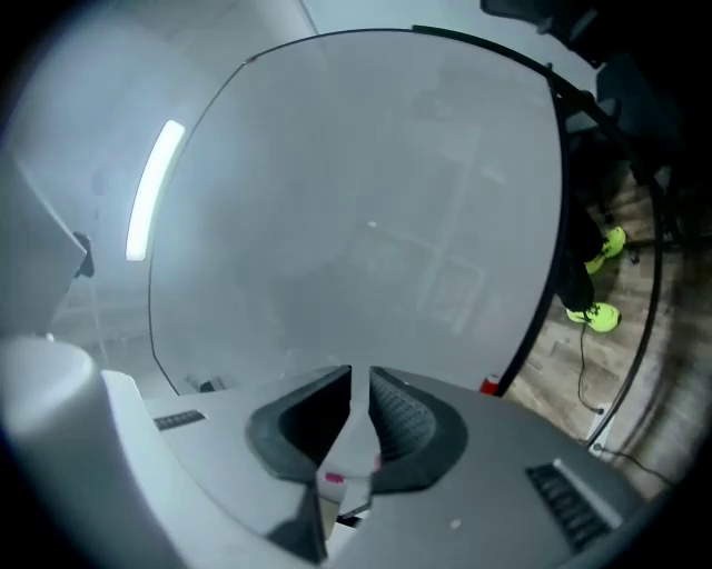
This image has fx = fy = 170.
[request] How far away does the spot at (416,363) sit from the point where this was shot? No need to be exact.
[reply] 17 cm
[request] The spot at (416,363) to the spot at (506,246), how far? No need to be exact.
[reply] 16 cm
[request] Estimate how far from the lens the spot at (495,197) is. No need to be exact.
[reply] 15 cm
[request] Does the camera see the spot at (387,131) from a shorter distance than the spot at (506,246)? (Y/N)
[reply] N
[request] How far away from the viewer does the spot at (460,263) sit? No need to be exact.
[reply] 16 cm
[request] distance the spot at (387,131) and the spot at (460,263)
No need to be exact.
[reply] 19 cm
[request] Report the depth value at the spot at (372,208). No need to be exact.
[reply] 18 cm
